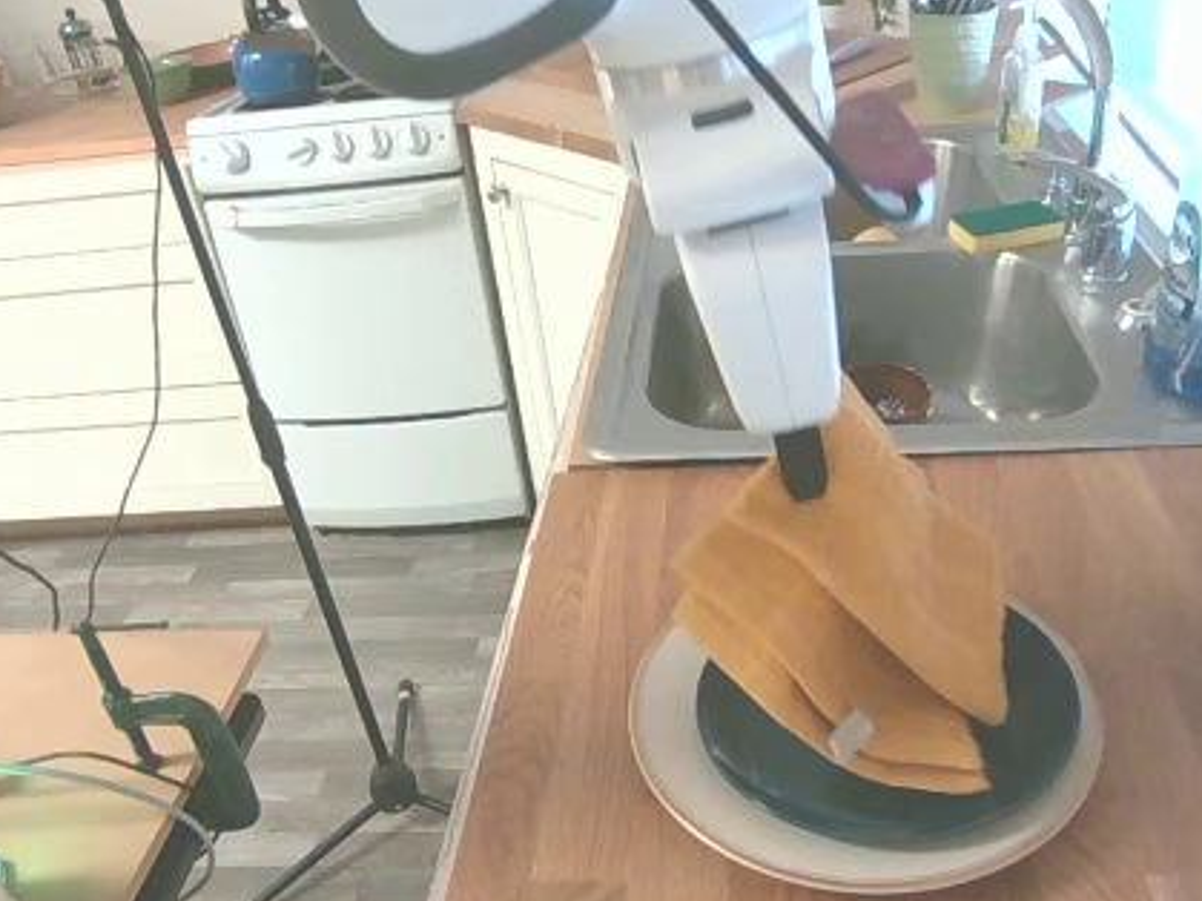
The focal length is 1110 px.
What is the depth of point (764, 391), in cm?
39.7
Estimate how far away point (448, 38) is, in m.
0.367
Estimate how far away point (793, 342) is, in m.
0.387
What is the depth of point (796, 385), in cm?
39.6
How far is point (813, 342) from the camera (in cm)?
38.7
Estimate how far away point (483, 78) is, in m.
0.386
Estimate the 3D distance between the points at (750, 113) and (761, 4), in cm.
3.9
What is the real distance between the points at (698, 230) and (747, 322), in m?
0.036
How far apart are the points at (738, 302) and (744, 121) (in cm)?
6.1
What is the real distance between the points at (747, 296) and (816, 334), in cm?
2.8
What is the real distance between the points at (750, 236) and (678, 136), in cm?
4.4
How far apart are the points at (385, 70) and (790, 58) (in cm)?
14.2
